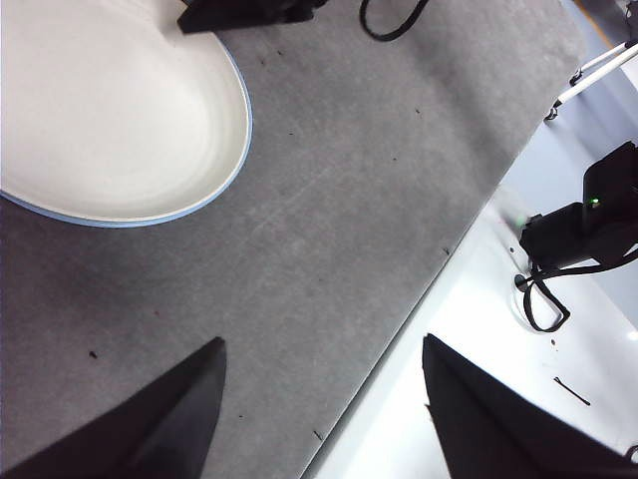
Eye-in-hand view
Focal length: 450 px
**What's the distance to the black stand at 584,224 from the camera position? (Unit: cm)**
47.3 centimeters

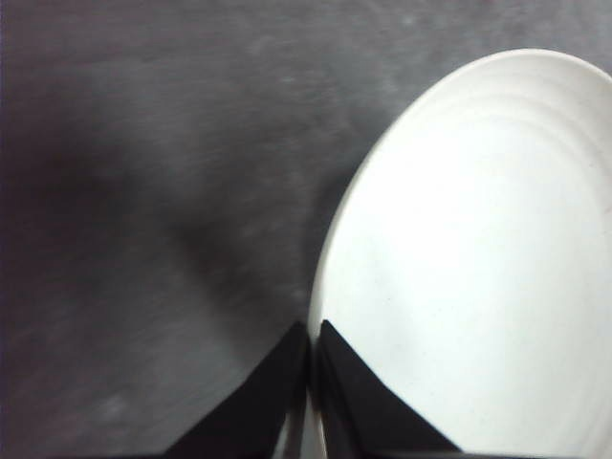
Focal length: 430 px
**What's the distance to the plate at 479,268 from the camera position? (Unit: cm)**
17.0 centimeters

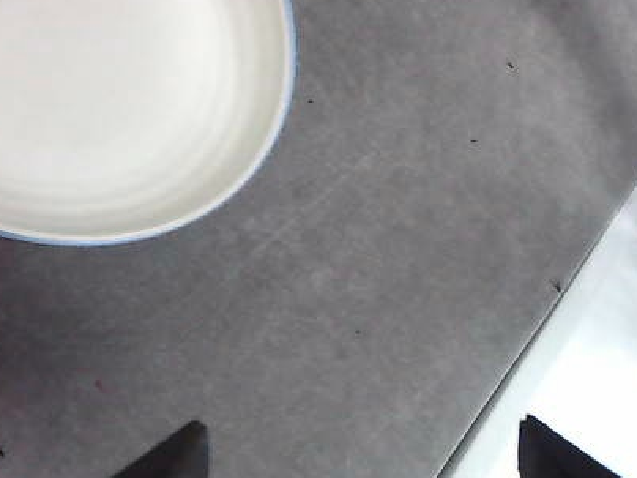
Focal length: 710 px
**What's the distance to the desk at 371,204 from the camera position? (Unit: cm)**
39.6 centimeters

